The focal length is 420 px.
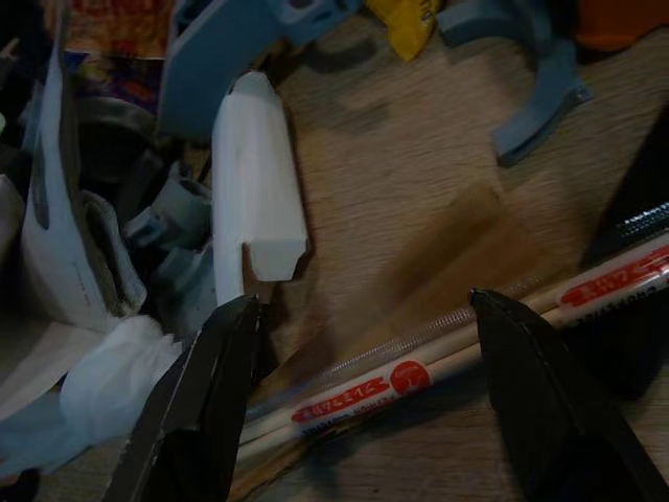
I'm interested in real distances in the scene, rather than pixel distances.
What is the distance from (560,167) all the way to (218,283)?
12.1 cm

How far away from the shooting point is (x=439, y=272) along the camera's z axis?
0.455ft

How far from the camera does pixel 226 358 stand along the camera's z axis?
0.260ft

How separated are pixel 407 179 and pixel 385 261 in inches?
1.26

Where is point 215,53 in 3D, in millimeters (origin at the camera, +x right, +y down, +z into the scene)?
(-52, -85, 184)

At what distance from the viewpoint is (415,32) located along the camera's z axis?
0.537 feet

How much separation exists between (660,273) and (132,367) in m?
0.162

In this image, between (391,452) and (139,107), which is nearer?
(391,452)

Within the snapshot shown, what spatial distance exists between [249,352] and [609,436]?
7.0 cm

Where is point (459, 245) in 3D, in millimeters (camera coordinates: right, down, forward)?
(41, -1, 137)

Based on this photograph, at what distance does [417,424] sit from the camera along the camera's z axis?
12.9 cm

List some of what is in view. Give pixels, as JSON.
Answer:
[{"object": "clear-wrapped wooden chopsticks", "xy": [439, 350]}]

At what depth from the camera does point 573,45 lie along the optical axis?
0.125 meters

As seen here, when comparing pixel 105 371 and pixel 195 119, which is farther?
pixel 195 119

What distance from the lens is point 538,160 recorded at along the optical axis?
13.1 centimetres

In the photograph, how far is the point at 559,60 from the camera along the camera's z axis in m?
0.126

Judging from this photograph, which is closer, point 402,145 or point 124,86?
point 402,145

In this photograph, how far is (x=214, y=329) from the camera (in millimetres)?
86
